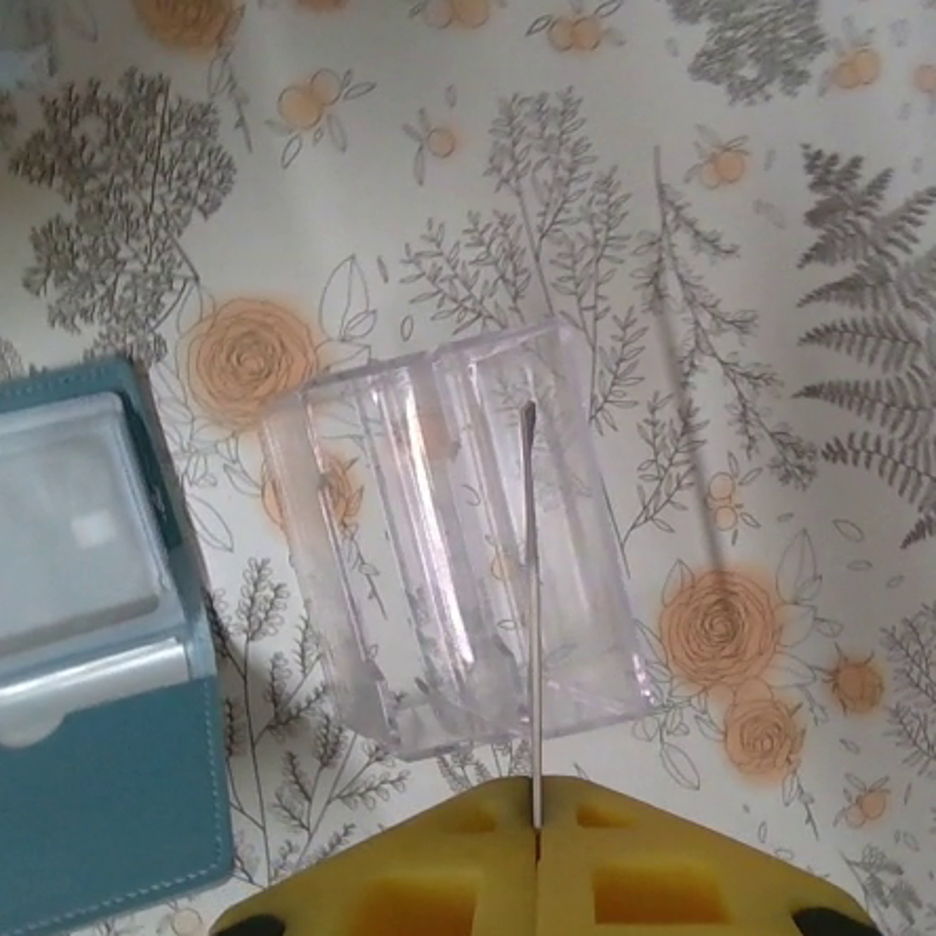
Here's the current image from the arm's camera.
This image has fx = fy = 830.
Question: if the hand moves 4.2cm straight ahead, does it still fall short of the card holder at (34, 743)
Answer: Yes.

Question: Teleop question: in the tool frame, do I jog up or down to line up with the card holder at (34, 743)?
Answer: Down.

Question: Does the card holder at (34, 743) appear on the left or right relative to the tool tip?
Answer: Left!

